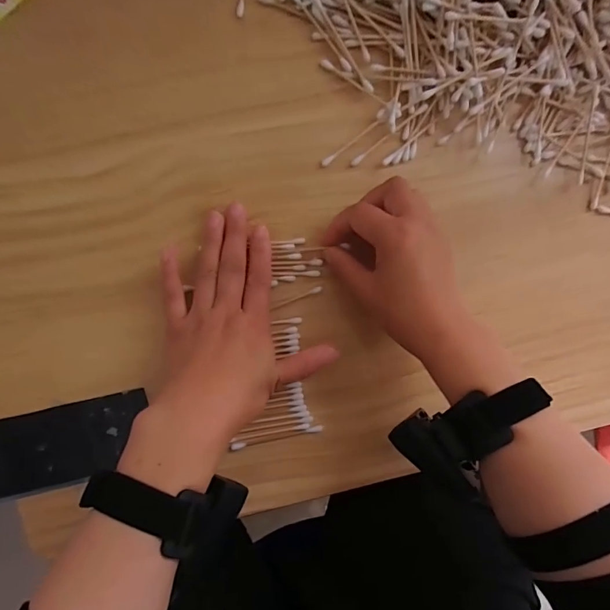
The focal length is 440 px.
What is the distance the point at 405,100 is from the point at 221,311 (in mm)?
212

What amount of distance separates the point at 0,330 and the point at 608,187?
486 millimetres

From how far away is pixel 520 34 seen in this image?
13.82 inches

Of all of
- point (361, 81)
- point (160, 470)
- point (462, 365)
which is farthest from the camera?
point (361, 81)

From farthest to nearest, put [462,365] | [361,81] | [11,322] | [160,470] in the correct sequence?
1. [361,81]
2. [11,322]
3. [462,365]
4. [160,470]

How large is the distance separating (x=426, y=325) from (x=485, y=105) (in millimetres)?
190

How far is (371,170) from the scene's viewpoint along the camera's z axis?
358 millimetres

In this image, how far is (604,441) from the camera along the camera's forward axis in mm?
915

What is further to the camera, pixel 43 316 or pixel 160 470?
pixel 43 316

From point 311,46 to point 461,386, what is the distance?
10.73 inches

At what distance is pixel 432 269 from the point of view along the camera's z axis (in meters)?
0.279

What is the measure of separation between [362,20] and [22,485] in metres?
0.428

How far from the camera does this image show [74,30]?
0.357 metres

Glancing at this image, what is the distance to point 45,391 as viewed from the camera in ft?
1.046

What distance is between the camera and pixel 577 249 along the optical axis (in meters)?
0.370

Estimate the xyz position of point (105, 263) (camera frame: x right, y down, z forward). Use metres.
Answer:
(-0.151, -0.028, 0.345)

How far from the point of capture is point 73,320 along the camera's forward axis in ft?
1.098

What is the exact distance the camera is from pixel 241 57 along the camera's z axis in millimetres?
362

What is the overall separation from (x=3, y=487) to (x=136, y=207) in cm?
23.4

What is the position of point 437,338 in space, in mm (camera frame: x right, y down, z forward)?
(82, 23, 271)

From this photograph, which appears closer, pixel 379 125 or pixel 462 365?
pixel 462 365

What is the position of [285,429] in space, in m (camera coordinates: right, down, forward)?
(-0.015, 0.099, 0.332)

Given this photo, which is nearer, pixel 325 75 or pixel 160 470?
pixel 160 470
